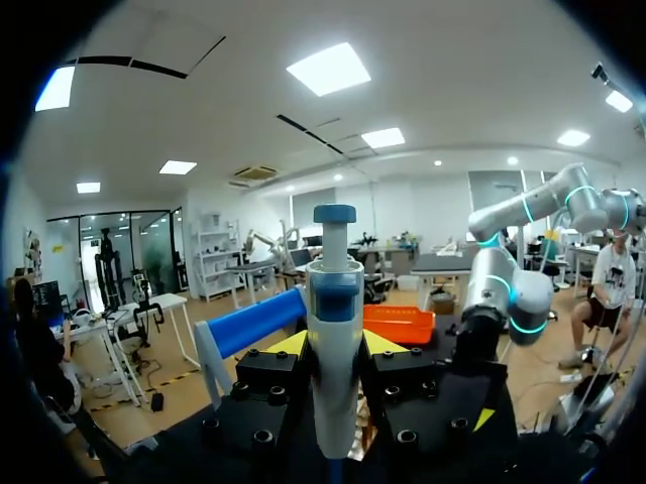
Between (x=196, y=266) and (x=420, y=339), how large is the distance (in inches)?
188.84

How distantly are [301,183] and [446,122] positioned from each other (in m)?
3.63

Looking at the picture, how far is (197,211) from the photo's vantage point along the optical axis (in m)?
4.19

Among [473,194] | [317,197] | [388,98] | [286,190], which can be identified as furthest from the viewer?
[317,197]

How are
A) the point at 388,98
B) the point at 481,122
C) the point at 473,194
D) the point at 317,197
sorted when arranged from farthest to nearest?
the point at 317,197 → the point at 473,194 → the point at 481,122 → the point at 388,98

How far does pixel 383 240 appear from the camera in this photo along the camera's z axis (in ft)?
17.97

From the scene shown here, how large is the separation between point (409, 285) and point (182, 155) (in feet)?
14.84

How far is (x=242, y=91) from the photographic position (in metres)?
1.51

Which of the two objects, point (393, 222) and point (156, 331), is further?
point (393, 222)

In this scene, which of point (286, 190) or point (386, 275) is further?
point (286, 190)

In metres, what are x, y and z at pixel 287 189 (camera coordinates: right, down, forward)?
(-1.242, -1.707, 5.525)

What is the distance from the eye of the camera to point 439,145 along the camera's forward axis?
3.22 m

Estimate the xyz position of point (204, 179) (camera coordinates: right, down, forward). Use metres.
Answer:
(-2.803, -1.576, 3.871)

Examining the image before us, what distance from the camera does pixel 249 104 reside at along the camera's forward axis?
69.75 inches

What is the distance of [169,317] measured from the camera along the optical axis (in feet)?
9.47

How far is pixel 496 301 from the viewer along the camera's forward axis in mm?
286

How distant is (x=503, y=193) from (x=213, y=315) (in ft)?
22.64

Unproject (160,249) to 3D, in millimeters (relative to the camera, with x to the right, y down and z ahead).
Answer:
(-4589, -73, 4362)

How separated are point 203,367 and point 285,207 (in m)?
6.61

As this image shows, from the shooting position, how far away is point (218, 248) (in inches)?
177.84

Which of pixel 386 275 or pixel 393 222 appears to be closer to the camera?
pixel 386 275

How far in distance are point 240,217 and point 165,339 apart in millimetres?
3785

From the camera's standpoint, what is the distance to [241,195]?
5.26 metres
